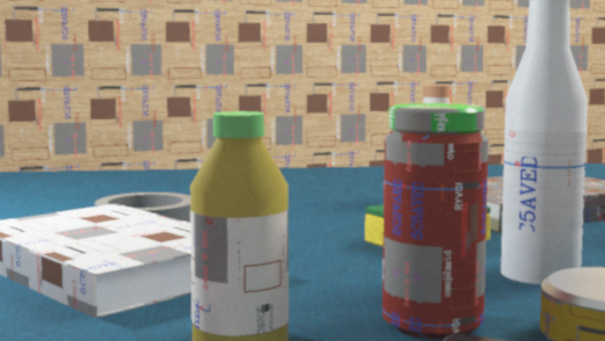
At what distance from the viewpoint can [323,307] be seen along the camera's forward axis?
0.559 metres

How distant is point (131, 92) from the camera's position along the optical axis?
2.733 meters

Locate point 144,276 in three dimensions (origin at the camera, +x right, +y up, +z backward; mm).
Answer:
(-110, -73, -562)

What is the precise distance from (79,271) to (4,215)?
368mm

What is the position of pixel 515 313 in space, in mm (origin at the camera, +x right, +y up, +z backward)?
(142, -96, -547)

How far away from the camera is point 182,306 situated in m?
0.560

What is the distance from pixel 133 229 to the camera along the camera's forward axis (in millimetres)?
667

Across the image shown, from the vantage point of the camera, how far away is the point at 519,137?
0.611 m

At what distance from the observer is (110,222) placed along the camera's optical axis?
2.276ft

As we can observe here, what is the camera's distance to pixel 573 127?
23.63 inches

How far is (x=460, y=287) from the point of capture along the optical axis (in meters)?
0.490

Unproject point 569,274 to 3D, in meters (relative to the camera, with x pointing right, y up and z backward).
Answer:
(0.168, -0.065, -0.514)

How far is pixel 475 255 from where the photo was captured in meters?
0.493
